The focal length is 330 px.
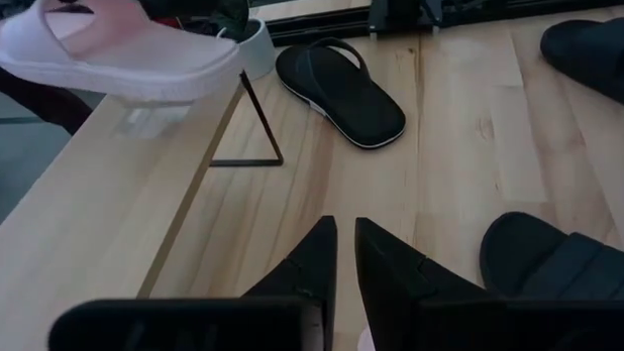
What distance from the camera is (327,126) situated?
495mm

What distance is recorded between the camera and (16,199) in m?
2.035

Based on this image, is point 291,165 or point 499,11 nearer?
point 291,165

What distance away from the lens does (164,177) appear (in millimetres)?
297

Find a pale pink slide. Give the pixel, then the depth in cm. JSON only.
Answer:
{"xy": [122, 47], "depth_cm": 29.1}

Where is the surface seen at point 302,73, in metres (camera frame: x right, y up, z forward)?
(-0.015, 0.158, 0.506)

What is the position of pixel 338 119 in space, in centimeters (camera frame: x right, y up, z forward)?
(3.8, 8.0, 46.9)

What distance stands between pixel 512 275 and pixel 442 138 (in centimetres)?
19.7

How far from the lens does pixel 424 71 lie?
20.31 inches

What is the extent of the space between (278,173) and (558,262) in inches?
12.95

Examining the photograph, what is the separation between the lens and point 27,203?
0.321 meters

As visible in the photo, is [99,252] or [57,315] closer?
[57,315]

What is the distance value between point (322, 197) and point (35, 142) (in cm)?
285.0

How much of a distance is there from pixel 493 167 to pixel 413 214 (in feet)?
0.369

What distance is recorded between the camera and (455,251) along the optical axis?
0.336 metres

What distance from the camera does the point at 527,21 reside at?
1.724ft

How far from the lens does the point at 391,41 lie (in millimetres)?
584

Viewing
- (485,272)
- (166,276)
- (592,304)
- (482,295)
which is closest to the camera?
(592,304)
